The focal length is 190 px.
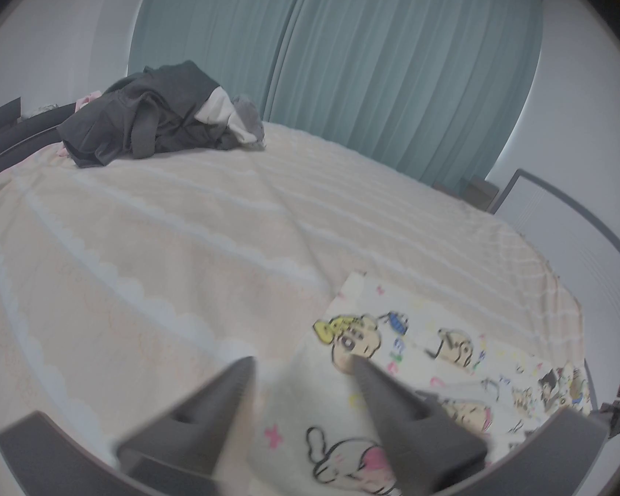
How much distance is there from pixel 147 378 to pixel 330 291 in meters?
0.13

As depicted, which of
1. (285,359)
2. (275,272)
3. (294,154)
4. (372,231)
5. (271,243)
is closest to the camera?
(285,359)

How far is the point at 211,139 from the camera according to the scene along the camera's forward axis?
1.120 feet

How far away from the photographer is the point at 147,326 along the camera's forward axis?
8.2cm

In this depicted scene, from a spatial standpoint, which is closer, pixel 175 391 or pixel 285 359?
pixel 175 391

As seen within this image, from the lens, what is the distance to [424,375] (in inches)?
4.23

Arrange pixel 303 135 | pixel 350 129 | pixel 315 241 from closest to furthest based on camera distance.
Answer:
pixel 315 241 → pixel 303 135 → pixel 350 129

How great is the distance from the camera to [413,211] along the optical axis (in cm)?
43.1

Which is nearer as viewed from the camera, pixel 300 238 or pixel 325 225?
pixel 300 238

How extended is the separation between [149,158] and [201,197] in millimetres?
189

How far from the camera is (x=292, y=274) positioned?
0.15 meters

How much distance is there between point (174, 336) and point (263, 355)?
2.05 inches

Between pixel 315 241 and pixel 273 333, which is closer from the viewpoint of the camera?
pixel 273 333

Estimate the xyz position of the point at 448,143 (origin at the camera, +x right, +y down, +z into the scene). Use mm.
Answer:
(1029, -784, 1137)

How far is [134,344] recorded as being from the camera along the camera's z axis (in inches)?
2.81

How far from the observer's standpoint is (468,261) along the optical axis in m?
0.32

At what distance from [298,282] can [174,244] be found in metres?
0.11

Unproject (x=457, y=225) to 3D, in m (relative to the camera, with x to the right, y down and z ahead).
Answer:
(0.485, -0.082, 0.538)

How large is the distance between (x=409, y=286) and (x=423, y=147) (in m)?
1.44

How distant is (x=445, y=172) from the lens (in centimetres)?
127.9

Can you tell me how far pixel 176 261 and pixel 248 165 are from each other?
0.791 ft

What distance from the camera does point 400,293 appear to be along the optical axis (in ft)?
0.52

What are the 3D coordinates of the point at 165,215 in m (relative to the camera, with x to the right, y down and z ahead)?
(-0.140, -0.034, 0.157)
